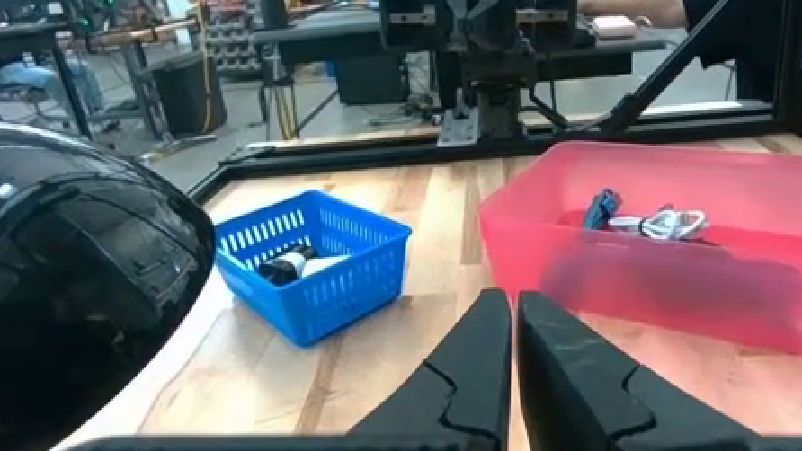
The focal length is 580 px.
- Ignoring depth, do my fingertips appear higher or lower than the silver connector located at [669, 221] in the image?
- In the image, the fingertips appear lower than the silver connector located at [669, 221].
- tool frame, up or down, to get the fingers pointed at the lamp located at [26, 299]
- In the tool frame, the vertical direction toward the lamp located at [26, 299] is down.
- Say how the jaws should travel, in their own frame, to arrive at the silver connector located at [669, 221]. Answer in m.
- Shift 0.168 metres to the right, 0.121 metres down and 0.369 metres forward.
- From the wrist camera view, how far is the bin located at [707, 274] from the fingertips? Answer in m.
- It measures 0.319 metres.
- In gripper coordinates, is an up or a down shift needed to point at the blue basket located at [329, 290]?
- In the gripper's own frame, the vertical direction toward the blue basket located at [329, 290] is down.
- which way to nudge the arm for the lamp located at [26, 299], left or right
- The answer is left.
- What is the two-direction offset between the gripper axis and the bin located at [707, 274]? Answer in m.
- The sideways and vertical offset from the gripper's axis to the bin located at [707, 274] is 0.154 metres to the right and 0.115 metres down.
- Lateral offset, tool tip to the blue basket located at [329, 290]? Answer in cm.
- Should be 11.0 centimetres to the left.
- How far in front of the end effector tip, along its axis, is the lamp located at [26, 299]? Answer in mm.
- About 52 millimetres, forward only.
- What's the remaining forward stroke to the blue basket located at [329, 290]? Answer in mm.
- About 301 millimetres along the axis.
